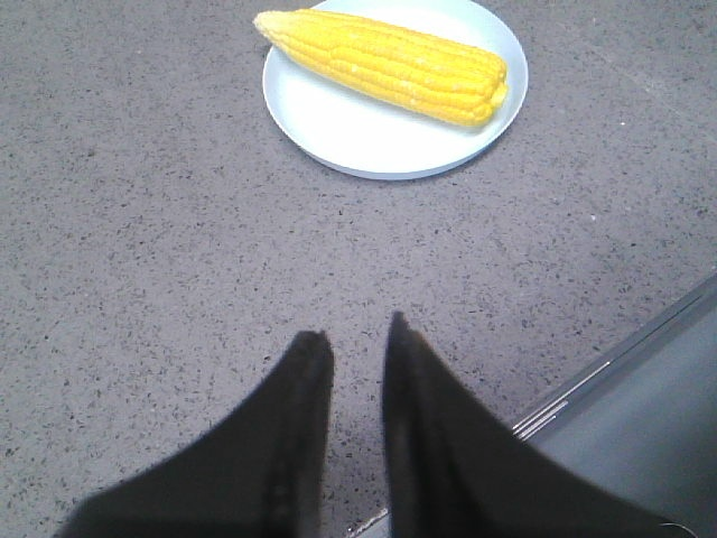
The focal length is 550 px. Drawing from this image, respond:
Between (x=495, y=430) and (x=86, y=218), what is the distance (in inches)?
13.35

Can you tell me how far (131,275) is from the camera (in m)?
0.332

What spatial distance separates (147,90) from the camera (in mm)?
414

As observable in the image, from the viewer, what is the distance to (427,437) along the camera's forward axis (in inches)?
3.30

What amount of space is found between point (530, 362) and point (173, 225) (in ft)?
0.750

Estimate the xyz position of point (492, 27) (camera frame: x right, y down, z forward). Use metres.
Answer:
(0.098, -0.159, 0.407)

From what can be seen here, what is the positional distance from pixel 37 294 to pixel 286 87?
0.209m

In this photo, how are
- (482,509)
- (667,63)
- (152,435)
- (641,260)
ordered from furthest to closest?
(667,63) → (641,260) → (152,435) → (482,509)

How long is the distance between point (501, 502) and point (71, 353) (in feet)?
0.998

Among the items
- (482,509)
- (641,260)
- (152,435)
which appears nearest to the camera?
(482,509)

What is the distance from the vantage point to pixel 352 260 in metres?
0.330

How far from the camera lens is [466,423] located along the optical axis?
8.2 centimetres

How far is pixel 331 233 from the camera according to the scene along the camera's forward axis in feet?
1.116

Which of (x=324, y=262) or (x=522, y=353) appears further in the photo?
(x=324, y=262)

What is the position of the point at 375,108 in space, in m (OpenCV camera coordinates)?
(0.012, -0.096, 0.387)

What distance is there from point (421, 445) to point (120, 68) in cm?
42.6

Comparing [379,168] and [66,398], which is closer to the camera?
[66,398]

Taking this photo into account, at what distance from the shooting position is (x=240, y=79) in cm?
41.5

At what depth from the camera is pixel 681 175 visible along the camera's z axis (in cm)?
35.0

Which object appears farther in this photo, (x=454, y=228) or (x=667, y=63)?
(x=667, y=63)

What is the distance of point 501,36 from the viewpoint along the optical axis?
40.1cm

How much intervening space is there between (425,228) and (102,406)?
20.6 centimetres

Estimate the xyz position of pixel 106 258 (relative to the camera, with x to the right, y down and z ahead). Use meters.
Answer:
(-0.155, 0.009, 0.338)
